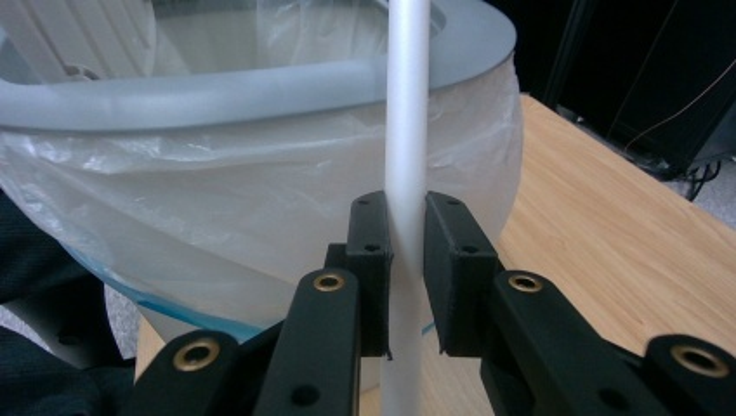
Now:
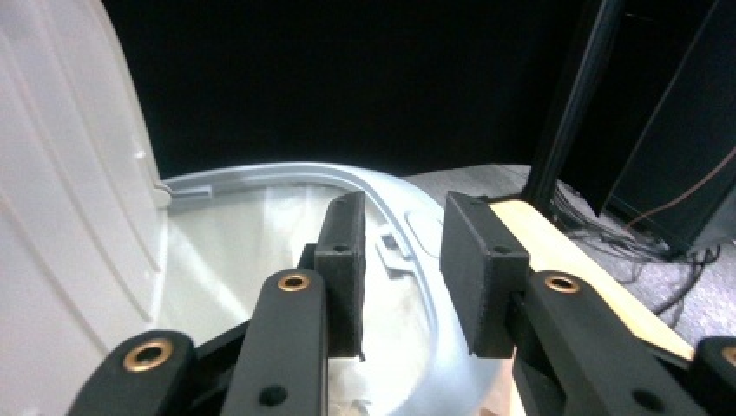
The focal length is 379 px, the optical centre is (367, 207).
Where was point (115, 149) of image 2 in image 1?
out of view
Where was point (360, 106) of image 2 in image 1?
hidden
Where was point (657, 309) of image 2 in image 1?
hidden
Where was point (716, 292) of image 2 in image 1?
[713, 205]
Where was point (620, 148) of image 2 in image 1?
[621, 66]
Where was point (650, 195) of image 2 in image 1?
[650, 113]
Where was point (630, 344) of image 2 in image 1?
on the gripper
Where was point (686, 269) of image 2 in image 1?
[685, 186]
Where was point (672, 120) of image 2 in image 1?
[676, 29]
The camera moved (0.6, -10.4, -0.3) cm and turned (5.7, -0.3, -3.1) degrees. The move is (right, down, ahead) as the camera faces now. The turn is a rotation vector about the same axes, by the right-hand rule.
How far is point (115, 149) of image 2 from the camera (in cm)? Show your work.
In image 1: out of view, so can't triangulate
Depth by eye ~ 18.2 cm
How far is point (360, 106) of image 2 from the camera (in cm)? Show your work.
In image 1: hidden, so can't triangulate
Depth by eye ~ 130.3 cm
